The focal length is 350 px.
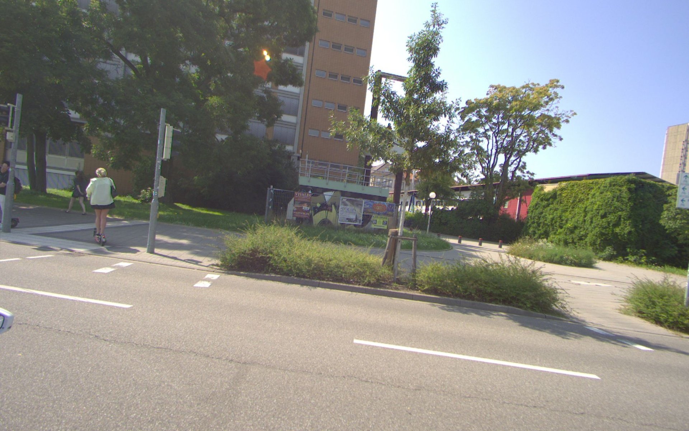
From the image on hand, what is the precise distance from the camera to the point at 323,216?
18.4m

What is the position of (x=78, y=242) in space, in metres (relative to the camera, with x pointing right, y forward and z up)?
(-7.00, 9.27, -0.44)

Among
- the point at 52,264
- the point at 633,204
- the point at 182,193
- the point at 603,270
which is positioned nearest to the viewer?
the point at 52,264

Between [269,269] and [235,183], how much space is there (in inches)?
708

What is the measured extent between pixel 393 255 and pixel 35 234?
31.7ft

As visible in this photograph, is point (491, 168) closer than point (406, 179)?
No

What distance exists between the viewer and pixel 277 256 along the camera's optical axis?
26.2 ft

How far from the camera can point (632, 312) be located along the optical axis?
8.56 meters

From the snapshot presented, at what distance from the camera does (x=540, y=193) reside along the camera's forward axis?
31.7 metres

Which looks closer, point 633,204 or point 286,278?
point 286,278

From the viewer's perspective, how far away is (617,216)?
24635 mm

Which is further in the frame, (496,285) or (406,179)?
(406,179)

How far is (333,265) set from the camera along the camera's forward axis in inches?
310

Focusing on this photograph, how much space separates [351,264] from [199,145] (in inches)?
516

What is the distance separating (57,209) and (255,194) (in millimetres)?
11086

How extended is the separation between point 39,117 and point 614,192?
1324 inches

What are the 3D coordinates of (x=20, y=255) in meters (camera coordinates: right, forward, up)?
(-6.62, 7.21, -0.59)

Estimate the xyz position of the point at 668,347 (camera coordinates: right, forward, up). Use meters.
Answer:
(5.77, 6.34, -2.10)

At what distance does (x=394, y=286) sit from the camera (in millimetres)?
7918

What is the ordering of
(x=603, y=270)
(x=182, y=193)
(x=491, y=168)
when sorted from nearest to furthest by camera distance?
(x=603, y=270) → (x=182, y=193) → (x=491, y=168)

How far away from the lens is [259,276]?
7.71m

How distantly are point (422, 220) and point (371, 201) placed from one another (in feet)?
100

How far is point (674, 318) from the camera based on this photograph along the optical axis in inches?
304
